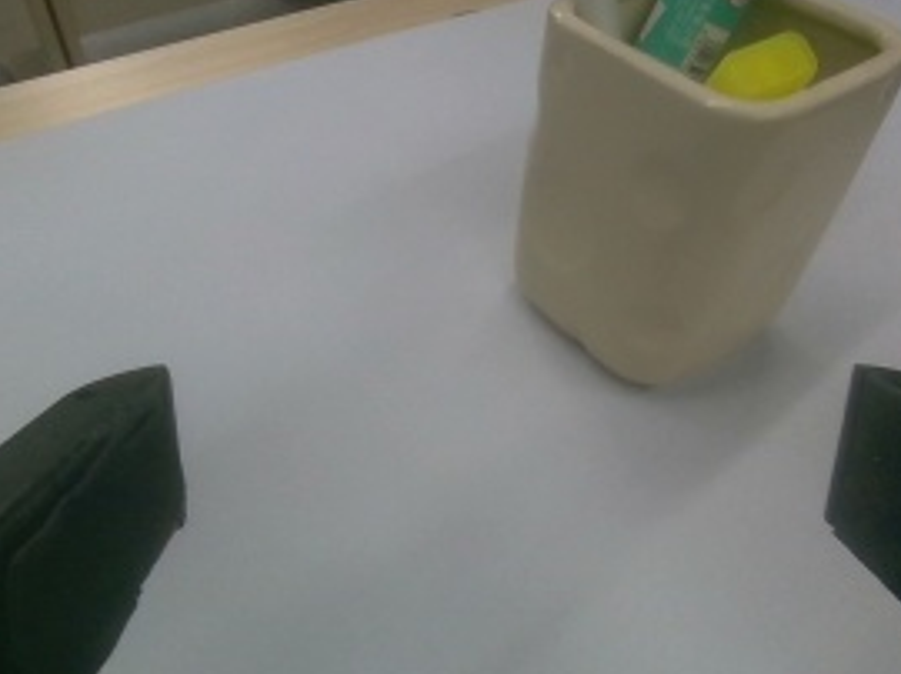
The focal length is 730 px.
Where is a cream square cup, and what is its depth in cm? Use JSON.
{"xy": [689, 181], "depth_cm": 18.4}
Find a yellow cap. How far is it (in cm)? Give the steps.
Position in the image: (765, 71)
Edges: (714, 89), (811, 54)
Apparent size = sqrt((811 - 714)^2 + (89 - 54)^2) = 103 px
Physical size ≈ 2.5 cm
Depth = focal length * physical size / apparent size = 730 * 2.5 / 103 = 17.7 cm
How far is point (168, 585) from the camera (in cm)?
19.7
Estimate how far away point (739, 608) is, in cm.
19.8
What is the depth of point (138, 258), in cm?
28.7
